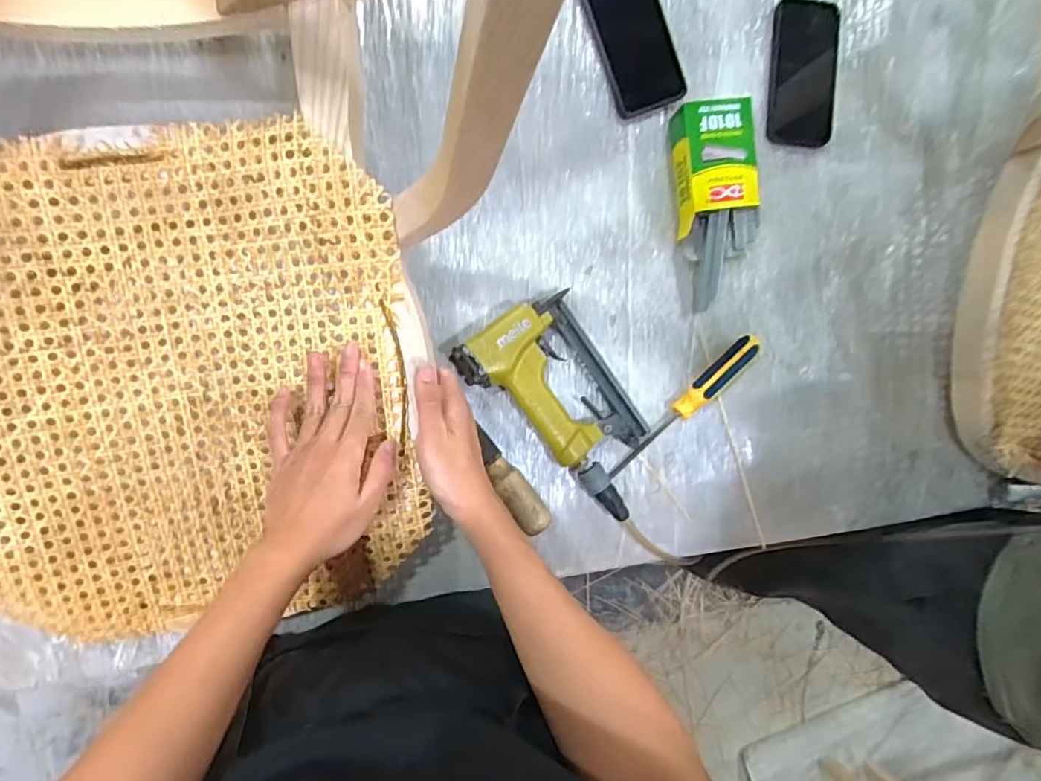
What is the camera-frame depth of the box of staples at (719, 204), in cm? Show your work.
Edge pixels: (688, 101), (705, 310)
Actual size across the line of sight ≈ 22.4 cm
Apparent size = √((705 − 688)² + (310 − 101)²) = 210 px
Focal length ≈ 580 px
Distance = focal length × actual size / apparent size = 580 × 22.4 / 210 = 61.9 cm
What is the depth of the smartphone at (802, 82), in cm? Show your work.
Edge pixels: (808, 0), (796, 147)
Actual size across the line of sight ≈ 15.9 cm
Apparent size = √((808 − 796)² + (147 − 0)²) = 147 px
Distance = focal length × actual size / apparent size = 580 × 15.9 / 147 = 62.7 cm
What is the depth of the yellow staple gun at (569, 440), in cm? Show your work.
Edge pixels: (502, 314), (628, 517)
Actual size across the line of sight ≈ 25.3 cm
Apparent size = √((628 − 502)² + (517 − 314)²) = 239 px
Distance = focal length × actual size / apparent size = 580 × 25.3 / 239 = 61.4 cm
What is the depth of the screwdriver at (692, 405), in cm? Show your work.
Edge pixels: (614, 476), (755, 336)
Actual size across the line of sight ≈ 21.9 cm
Apparent size = √((755 − 614)² + (476 − 336)²) = 199 px
Distance = focal length × actual size / apparent size = 580 × 21.9 / 199 = 63.8 cm
